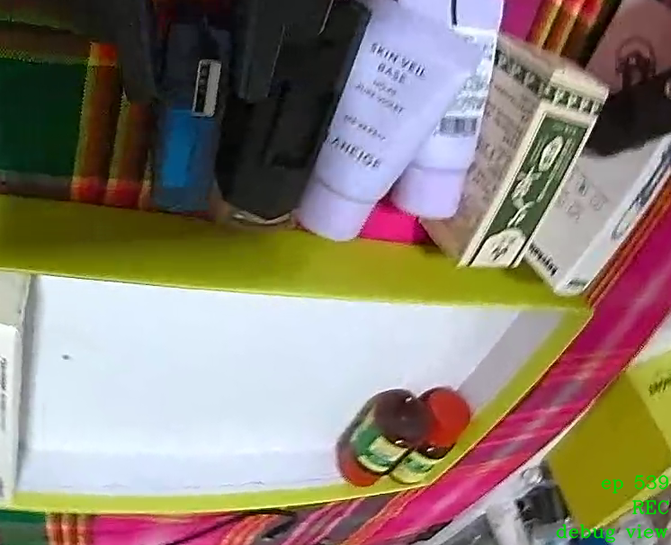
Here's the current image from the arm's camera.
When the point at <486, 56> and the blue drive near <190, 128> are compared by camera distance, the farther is the point at <486, 56>.
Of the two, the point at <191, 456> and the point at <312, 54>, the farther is the point at <191, 456>.
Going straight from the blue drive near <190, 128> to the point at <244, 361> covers 12.5 cm.
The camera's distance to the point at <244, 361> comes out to 22.4 cm.
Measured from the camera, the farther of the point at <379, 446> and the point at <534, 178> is the point at <379, 446>.
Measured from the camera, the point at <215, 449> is 26.6 cm away.
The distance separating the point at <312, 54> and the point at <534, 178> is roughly 8.1 cm.
